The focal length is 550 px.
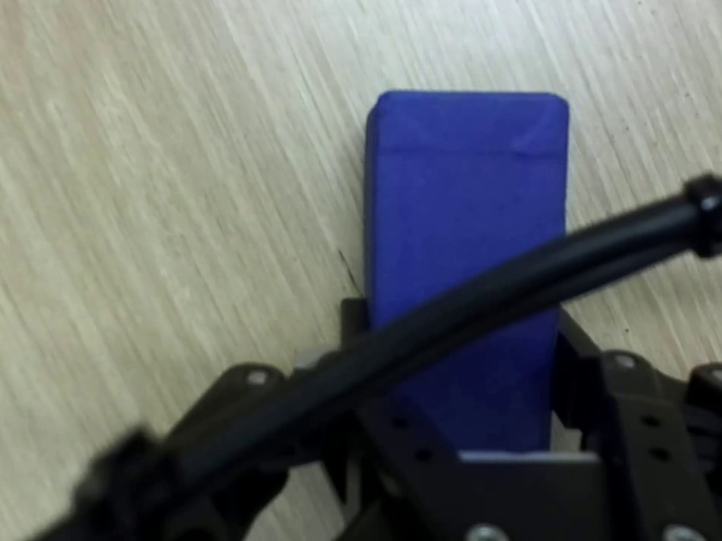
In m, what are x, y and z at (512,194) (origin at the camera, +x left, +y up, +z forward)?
(-0.037, 0.019, 0.136)

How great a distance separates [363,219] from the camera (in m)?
0.170

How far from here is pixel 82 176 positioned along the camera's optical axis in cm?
17.2

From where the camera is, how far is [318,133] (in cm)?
16.8

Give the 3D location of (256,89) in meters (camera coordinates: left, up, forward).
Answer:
(0.032, 0.055, 0.167)

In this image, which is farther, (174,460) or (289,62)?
(289,62)

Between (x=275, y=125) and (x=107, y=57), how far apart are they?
56 mm

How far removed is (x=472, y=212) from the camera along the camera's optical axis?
0.449 ft

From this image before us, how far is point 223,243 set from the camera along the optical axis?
174 mm

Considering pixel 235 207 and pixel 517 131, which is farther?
pixel 235 207

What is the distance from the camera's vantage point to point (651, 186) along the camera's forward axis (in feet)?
0.549

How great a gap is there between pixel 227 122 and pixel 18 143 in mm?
67

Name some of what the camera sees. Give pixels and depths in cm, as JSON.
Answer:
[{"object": "bluish-purple rectangular duster", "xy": [469, 188], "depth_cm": 13.6}]

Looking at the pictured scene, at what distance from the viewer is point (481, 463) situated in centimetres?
9.4

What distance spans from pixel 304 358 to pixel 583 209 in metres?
0.095

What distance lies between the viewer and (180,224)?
0.174 meters

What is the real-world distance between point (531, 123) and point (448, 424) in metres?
0.078

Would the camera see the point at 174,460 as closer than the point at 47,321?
Yes
